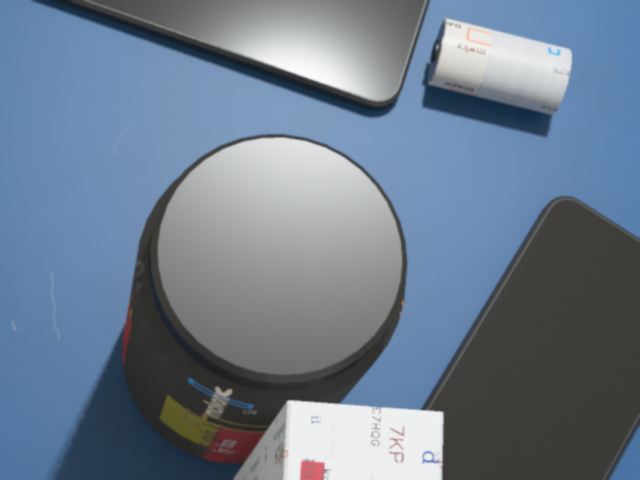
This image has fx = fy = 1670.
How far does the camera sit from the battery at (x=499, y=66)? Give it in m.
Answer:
Looks like 0.628 m.
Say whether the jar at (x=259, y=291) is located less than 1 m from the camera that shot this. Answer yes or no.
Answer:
Yes
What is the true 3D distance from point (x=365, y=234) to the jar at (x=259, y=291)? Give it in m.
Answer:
Best guess: 0.036 m.
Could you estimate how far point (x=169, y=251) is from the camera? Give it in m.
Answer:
About 0.474 m from the camera.
